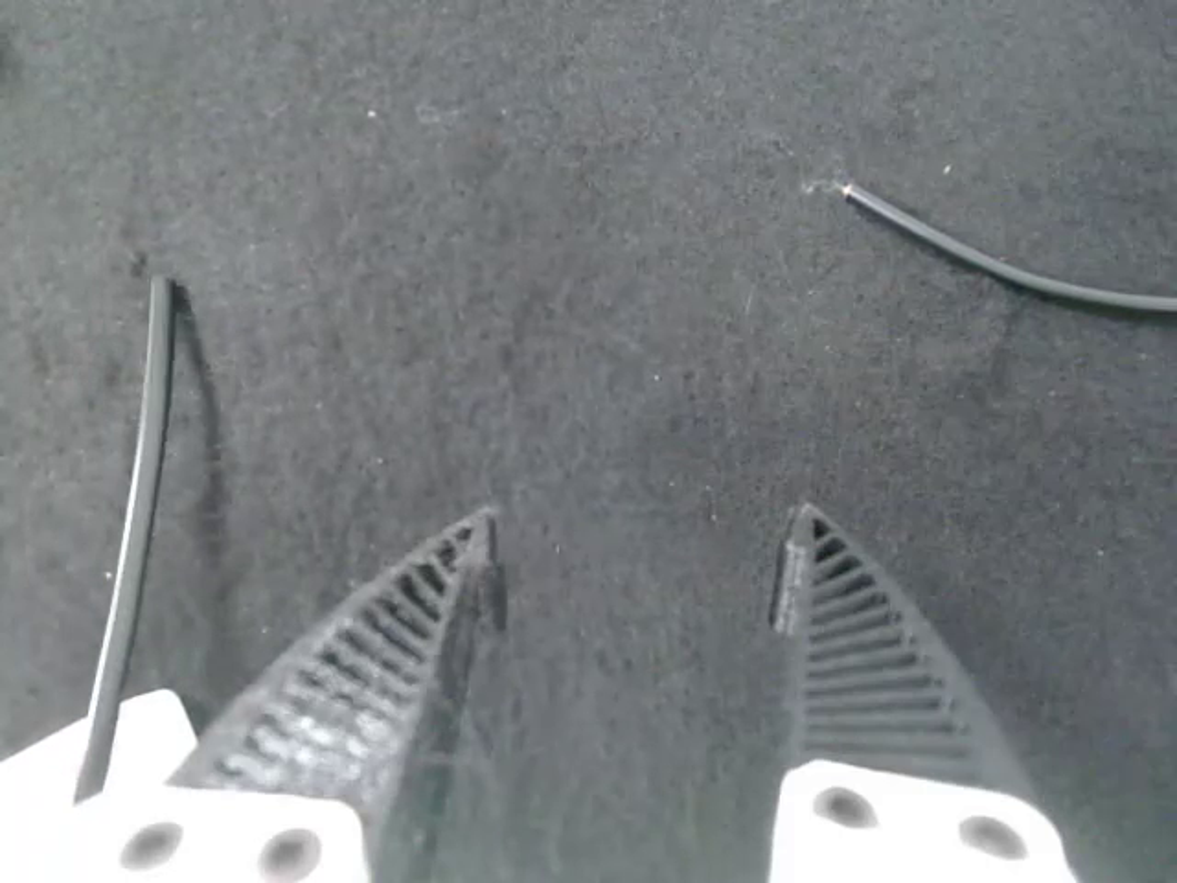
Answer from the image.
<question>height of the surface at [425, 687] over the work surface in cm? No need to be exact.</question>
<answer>7</answer>
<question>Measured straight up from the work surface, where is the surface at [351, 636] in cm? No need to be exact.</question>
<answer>7</answer>
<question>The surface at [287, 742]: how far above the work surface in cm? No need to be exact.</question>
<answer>8</answer>
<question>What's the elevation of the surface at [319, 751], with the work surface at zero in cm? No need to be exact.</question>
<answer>8</answer>
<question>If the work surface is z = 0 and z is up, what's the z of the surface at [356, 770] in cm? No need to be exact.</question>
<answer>8</answer>
